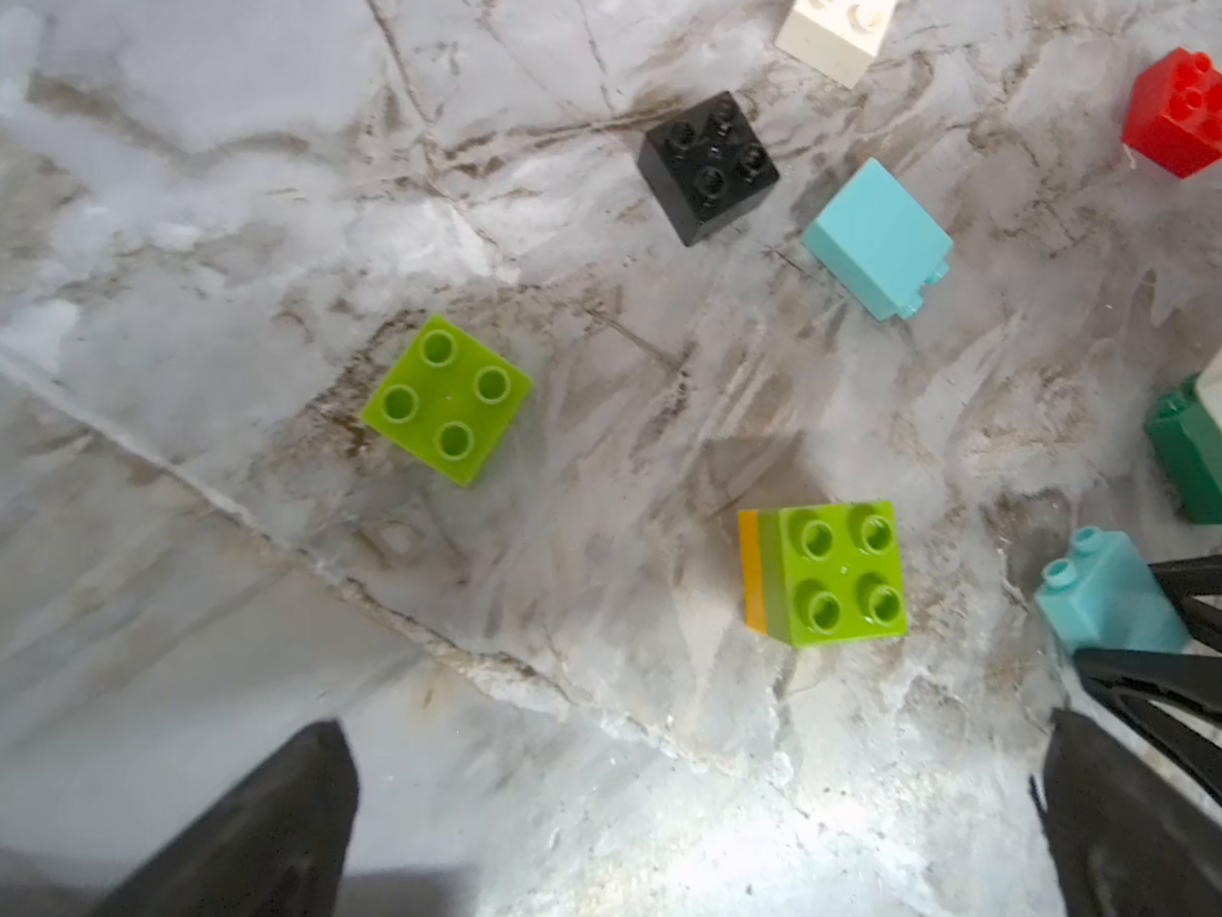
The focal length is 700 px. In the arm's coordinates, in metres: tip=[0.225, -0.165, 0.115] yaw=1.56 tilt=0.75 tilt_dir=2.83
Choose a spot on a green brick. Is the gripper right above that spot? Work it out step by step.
Green brick: pixel (450, 396)
Going straight down, the gripper lands at: (598, 644)
Error right in the picture: about -0.043 m
Error up in the picture: about 0.060 m
Picture right, in the arm's axes = (cos(yaw), sin(yaw)) = (cos(1.56), sin(1.56)) = (0.011, 1.000)
Picture up, in the arm's axes = (-sin(yaw), cos(yaw)) = (-1.000, 0.011)
Move = error right * picture right + error up * picture up = -0.043 * (0.011, 1.000) + 0.060 * (-1.000, 0.011) = (-0.060, -0.042) m
Target = tip + move = (0.225, -0.165) + (-0.060, -0.042) = (0.165, -0.207) m
Length of the move = sqrt((-0.060)^2 + (-0.042)^2) = 0.073 m
Lined up (within 0.02 m)? 0.073 >= 0.02, so no
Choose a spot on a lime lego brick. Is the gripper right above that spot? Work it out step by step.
Lime lego brick: pixel (822, 555)
Going straight down, the gripper lands at: (598, 644)
Error right in the picture: about 0.049 m
Error up in the picture: about 0.023 m
Picture right, in the arm's axes = (cos(yaw), sin(yaw)) = (cos(1.56), sin(1.56)) = (0.011, 1.000)
Picture up, in the arm's axes = (-sin(yaw), cos(yaw)) = (-1.000, 0.011)
Move = error right * picture right + error up * picture up = 0.049 * (0.011, 1.000) + 0.023 * (-1.000, 0.011) = (-0.022, 0.049) m
Target = tip + move = (0.225, -0.165) + (-0.022, 0.049) = (0.203, -0.116) m
Length of the move = sqrt((-0.022)^2 + 0.049^2) = 0.054 m
Lined up (within 0.02 m)? 0.054 >= 0.02, so no
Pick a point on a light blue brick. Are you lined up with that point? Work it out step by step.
Light blue brick: pixel (877, 237)
Going straight down, the gripper lands at: (598, 644)
Error right in the picture: about 0.083 m
Error up in the picture: about 0.114 m
Picture right, in the arm's axes = (cos(yaw), sin(yaw)) = (cos(1.56), sin(1.56)) = (0.011, 1.000)
Picture up, in the arm's axes = (-sin(yaw), cos(yaw)) = (-1.000, 0.011)
Move = error right * picture right + error up * picture up = 0.083 * (0.011, 1.000) + 0.114 * (-1.000, 0.011) = (-0.113, 0.084) m
Target = tip + move = (0.225, -0.165) + (-0.113, 0.084) = (0.112, -0.081) m
Length of the move = sqrt((-0.113)^2 + 0.084^2) = 0.141 m
Lined up (within 0.02 m)? 0.141 >= 0.02, so no
